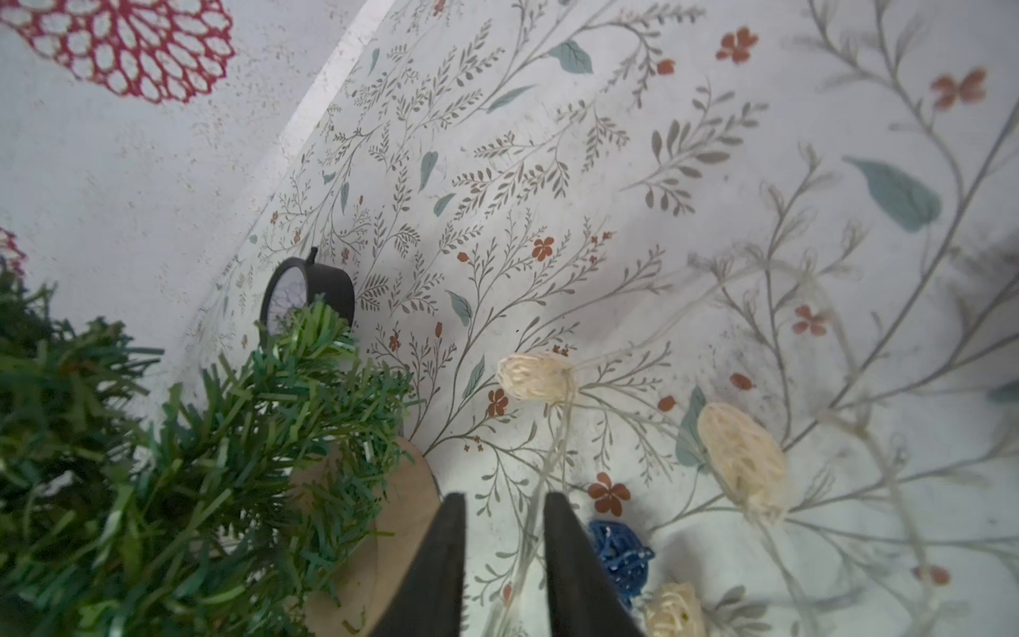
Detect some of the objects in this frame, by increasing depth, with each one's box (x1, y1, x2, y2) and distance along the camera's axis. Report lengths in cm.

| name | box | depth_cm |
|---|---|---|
| green artificial christmas tree | [0, 265, 411, 635] | 12.1 |
| round wooden board | [306, 438, 440, 637] | 18.3 |
| black alarm clock | [260, 247, 355, 335] | 30.7 |

